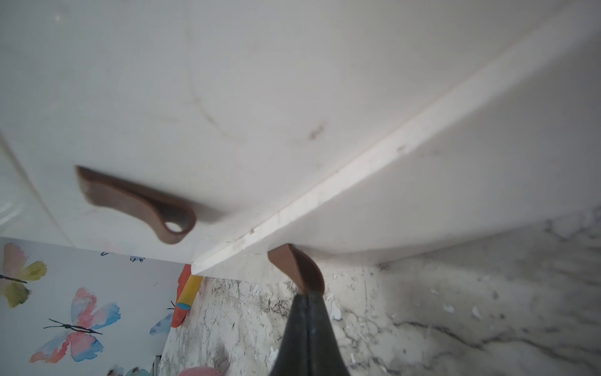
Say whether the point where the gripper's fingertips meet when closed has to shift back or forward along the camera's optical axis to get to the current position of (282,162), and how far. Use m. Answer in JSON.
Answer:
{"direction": "back", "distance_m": 0.039}

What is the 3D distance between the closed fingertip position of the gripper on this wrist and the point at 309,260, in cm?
1.9

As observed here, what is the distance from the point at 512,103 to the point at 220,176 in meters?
0.066

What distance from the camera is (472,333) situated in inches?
3.35

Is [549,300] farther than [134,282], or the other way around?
[134,282]

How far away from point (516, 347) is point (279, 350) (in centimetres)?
8.4

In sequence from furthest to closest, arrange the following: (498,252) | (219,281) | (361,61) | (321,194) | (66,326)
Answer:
(66,326), (219,281), (498,252), (321,194), (361,61)

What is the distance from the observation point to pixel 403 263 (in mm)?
116

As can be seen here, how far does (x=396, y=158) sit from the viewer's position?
46 mm

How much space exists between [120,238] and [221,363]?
0.220 m

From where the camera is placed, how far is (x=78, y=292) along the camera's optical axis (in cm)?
48.6

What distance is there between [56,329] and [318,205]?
733mm

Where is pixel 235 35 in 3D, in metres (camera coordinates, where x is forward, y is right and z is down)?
(0.035, -0.011, -0.023)

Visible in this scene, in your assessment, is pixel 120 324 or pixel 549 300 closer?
pixel 549 300

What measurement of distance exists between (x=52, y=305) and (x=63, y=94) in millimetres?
702

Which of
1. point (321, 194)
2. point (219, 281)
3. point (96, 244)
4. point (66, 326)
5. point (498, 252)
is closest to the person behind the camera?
point (321, 194)

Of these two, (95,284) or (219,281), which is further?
(95,284)

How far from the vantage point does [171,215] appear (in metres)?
0.075

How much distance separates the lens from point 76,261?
0.488m

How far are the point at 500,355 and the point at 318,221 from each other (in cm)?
8.2

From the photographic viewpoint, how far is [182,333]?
0.424 metres

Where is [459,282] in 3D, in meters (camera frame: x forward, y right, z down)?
(0.093, 0.070, 0.040)

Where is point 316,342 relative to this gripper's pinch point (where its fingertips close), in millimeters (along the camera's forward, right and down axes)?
(-29, 4, -5)

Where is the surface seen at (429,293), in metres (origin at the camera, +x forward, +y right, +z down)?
(0.101, 0.061, 0.048)

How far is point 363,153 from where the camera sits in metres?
0.052

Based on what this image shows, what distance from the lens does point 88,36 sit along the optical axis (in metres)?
0.037

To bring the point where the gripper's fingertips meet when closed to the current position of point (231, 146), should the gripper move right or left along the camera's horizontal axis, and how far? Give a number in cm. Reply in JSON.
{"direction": "left", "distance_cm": 1.8}
